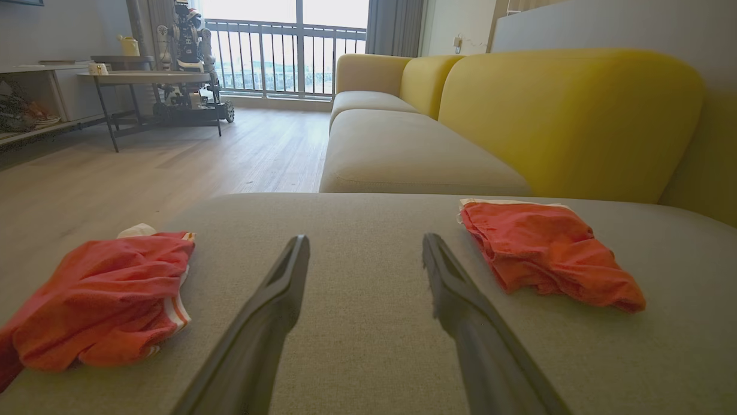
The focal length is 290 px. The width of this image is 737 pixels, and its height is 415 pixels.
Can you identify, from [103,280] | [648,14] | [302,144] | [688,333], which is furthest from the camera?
[302,144]

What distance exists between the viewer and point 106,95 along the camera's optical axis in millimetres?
2201

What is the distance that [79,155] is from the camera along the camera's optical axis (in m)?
1.75

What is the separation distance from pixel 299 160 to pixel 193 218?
60.76 inches

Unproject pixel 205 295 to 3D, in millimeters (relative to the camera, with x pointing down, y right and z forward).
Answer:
(89, -163, 286)

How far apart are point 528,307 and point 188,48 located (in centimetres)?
310.5

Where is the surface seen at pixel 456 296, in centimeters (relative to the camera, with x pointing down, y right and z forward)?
(2.3, 2.3, 7.6)

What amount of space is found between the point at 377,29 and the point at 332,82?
0.82 m

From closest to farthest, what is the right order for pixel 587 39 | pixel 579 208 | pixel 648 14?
pixel 579 208 < pixel 648 14 < pixel 587 39

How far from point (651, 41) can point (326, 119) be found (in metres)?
2.85

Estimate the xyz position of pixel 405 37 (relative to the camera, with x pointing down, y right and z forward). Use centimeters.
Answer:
(-202.9, 44.1, 353.3)

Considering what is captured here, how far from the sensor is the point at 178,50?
244.7cm

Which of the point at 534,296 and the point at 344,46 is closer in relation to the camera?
the point at 534,296

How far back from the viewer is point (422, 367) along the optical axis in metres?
0.23

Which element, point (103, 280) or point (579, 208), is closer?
point (103, 280)

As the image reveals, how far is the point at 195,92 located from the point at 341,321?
312.0cm

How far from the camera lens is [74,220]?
108.4cm

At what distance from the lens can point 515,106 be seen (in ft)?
3.14

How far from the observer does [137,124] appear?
8.120 ft

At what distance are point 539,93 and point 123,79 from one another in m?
2.24

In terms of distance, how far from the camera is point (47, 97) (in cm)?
175.1

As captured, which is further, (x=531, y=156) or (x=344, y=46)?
(x=344, y=46)

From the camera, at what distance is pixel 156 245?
11.91 inches
